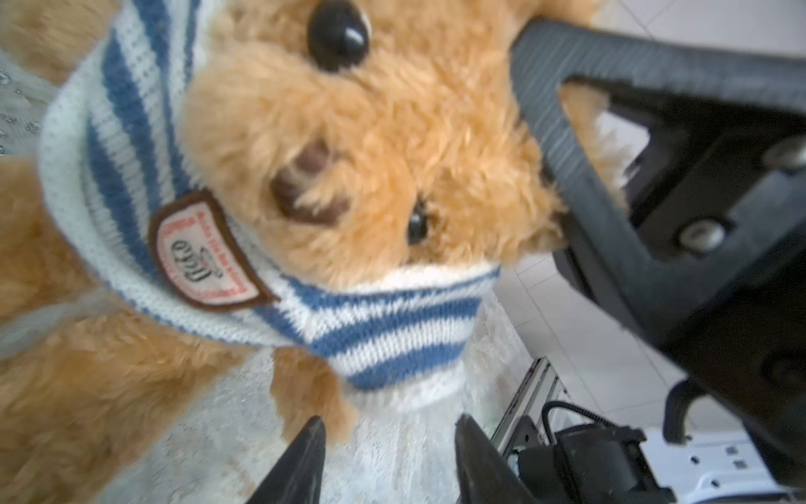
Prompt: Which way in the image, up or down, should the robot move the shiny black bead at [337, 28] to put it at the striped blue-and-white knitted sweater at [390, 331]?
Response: down

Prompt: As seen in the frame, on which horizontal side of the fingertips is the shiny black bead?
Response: left

